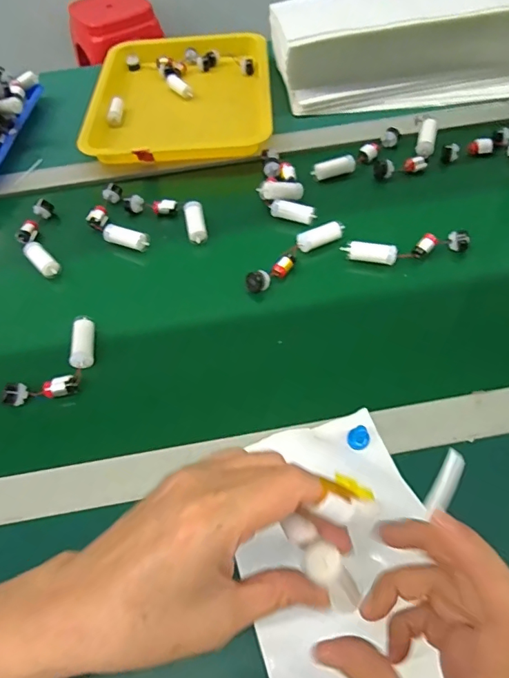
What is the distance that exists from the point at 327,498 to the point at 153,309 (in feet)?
1.293

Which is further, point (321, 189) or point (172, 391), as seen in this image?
point (321, 189)

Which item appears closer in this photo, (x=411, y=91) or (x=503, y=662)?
(x=503, y=662)

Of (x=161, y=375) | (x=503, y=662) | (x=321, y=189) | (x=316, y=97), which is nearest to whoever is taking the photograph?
(x=503, y=662)

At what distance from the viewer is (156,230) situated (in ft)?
1.972

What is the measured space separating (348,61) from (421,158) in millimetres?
205

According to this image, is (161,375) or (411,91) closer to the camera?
(161,375)

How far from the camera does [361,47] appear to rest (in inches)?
26.73

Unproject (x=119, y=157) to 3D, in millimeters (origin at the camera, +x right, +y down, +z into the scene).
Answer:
(-186, -251, 664)

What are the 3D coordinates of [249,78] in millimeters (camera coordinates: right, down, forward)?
(-8, -413, 761)

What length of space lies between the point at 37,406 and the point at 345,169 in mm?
461

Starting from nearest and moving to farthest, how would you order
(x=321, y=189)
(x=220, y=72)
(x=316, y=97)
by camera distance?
(x=321, y=189), (x=316, y=97), (x=220, y=72)

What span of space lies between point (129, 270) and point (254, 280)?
16.5cm

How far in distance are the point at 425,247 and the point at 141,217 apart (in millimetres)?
347

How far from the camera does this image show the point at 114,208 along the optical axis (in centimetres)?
61.4

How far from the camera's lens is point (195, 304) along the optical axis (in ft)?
1.860

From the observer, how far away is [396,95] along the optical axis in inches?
28.11

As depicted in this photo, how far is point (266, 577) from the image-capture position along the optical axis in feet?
0.736

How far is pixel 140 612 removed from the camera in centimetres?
19.2

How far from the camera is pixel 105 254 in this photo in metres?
0.585

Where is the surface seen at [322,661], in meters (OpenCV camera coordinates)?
(0.031, 0.148, 0.221)

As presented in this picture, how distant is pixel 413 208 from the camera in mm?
642

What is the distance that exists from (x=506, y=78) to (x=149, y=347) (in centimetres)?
64.9
